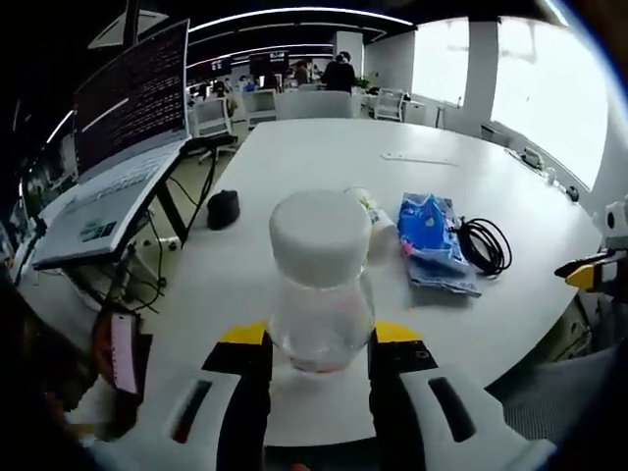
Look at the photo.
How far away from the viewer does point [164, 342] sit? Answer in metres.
0.170 m from the camera.

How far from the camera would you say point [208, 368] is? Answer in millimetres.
61 mm from the camera.

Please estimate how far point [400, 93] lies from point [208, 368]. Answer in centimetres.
Close to 382.7 cm.

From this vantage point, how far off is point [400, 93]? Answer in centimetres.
Somewhere near 269.7 cm.

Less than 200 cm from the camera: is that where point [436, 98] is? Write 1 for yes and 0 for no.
0

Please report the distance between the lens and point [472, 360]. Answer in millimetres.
Around 155 mm.

